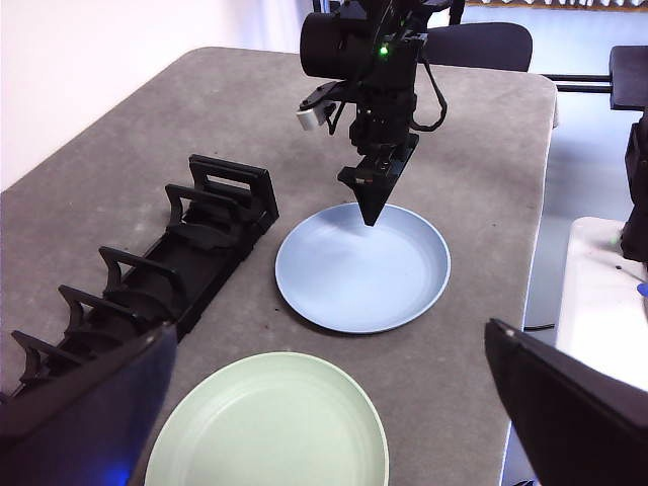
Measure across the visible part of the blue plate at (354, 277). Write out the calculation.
Physical size ≈ 19.9 cm
Edge pixels: (275, 268), (450, 268)
Size in pixels = 450 - 275 = 175 px
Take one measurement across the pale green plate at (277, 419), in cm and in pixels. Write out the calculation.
Physical size ≈ 18.7 cm
Edge pixels: (169, 419), (379, 419)
Size in pixels = 379 - 169 = 210 px
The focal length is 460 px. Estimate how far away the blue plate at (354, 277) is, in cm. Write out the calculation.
Depth = focal length · physical size / size in pixels = 460 · 19.9 / 175 = 52.3 cm
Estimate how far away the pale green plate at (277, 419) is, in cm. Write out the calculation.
Depth = focal length · physical size / size in pixels = 460 · 18.7 / 210 = 41.0 cm
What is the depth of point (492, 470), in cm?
38.1
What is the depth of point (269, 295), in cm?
53.5
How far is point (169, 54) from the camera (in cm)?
100.9
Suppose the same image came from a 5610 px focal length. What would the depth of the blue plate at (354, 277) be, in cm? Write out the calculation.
Depth = focal length · physical size / size in pixels = 5610 · 19.9 / 175 = 637.9 cm
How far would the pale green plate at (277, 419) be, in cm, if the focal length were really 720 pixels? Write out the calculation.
Depth = focal length · physical size / size in pixels = 720 · 18.7 / 210 = 64.1 cm
